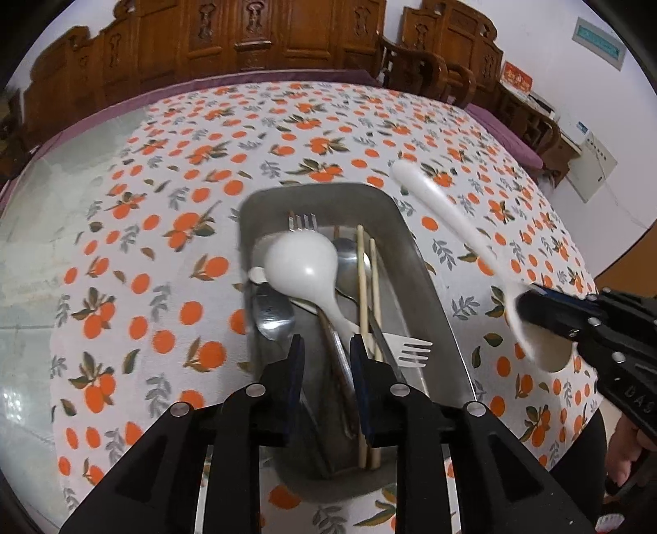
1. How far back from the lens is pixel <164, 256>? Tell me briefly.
Estimated at 20.0 cm.
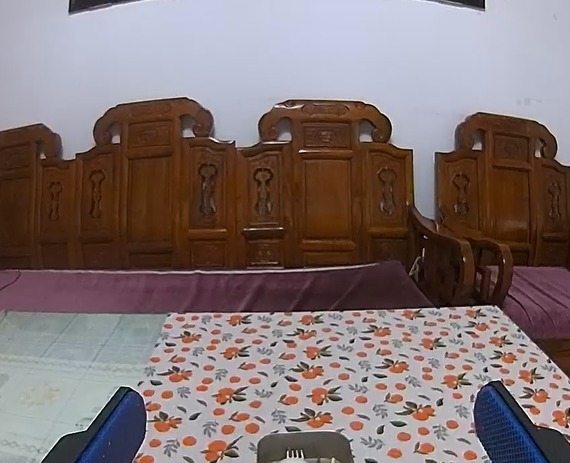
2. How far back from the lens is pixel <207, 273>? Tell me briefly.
Estimated at 153.2 cm.
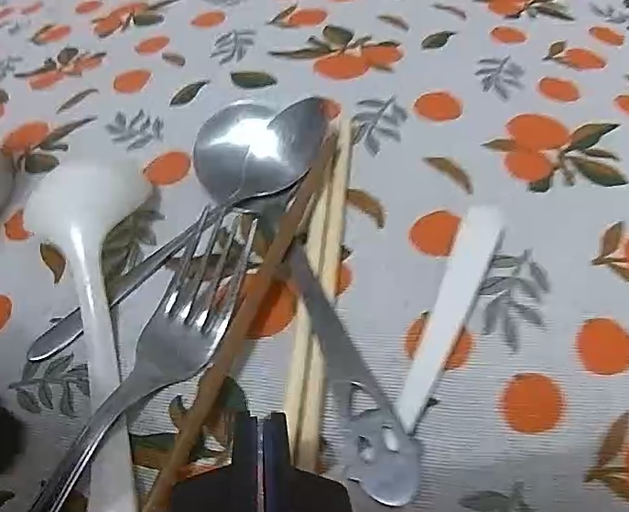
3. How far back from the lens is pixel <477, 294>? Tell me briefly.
Estimated at 17.6 cm.
